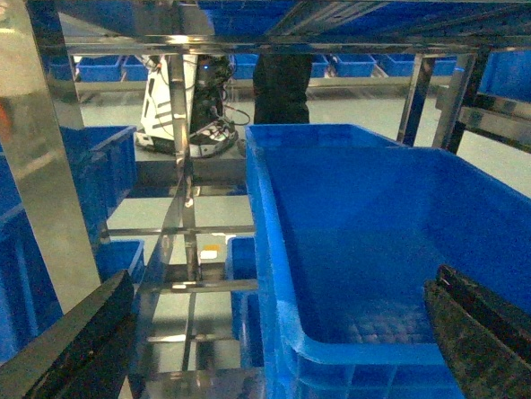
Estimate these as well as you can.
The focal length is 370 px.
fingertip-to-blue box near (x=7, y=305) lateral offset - 10.3 inches to the left
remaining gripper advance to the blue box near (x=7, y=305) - 7.6 inches
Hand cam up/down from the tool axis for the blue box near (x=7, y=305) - down
